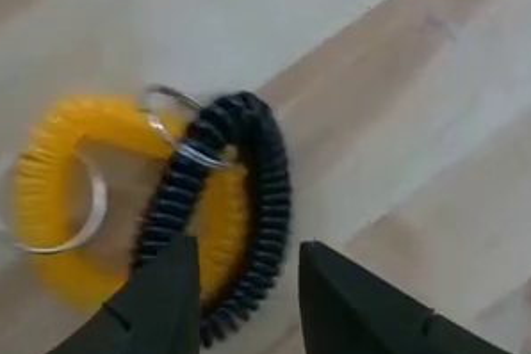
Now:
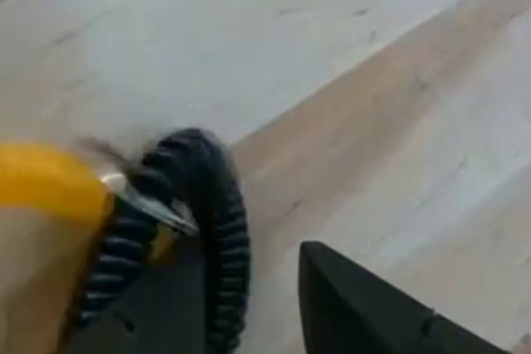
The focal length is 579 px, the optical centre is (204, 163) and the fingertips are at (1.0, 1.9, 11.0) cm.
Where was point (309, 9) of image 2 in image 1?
out of view
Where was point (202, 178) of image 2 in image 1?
[249, 127]
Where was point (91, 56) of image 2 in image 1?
[150, 16]
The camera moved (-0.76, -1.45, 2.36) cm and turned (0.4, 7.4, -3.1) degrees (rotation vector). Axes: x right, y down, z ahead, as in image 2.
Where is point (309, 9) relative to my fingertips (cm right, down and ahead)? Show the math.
Same point in image 1: out of view, so can't triangulate
Depth ≈ 11.5 cm
Right of the camera = (x − centre x) × depth ÷ focal length = (309 − 204) × 11.5 ÷ 579 = 2.1 cm
Down from the camera = (y − centre y) × depth ÷ focal length = (9 − 163) × 11.5 ÷ 579 = -3.1 cm
Offset = (right, down, depth) − fingertips = (2.1, -3.1, 11.5) − (1.0, 1.9, 11.0) = (1.1, -5.0, 0.5) cm
If I closed now, would that point be between the fingertips? no
